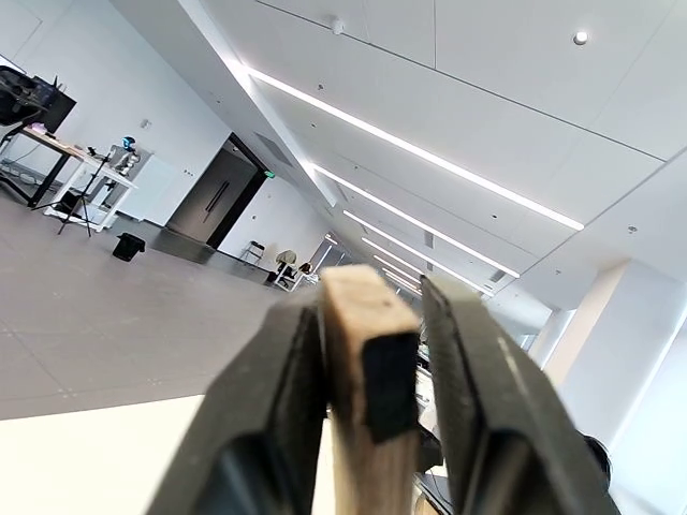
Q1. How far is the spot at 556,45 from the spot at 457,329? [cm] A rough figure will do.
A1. 226 cm

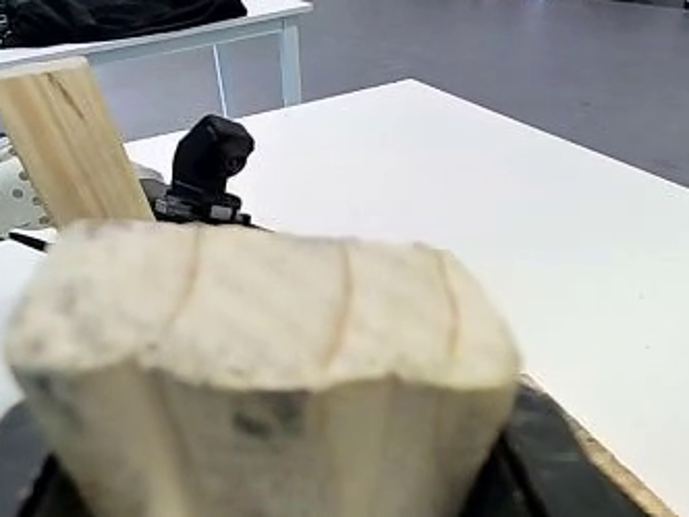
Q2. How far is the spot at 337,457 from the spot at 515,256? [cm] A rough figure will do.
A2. 51 cm

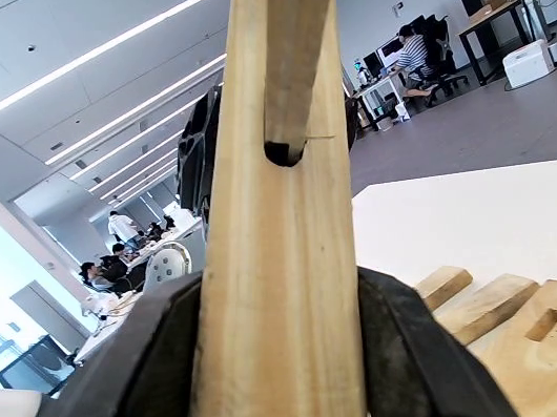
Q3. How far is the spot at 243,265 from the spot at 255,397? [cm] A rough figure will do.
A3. 3 cm

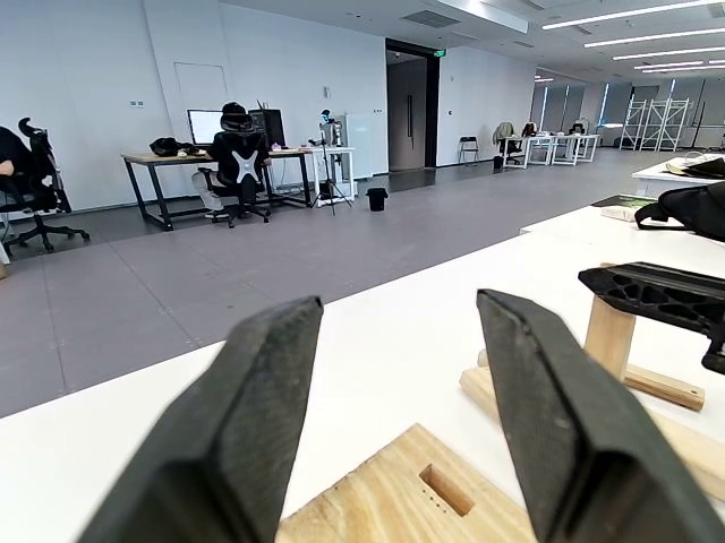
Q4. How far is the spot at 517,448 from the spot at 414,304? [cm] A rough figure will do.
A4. 44 cm

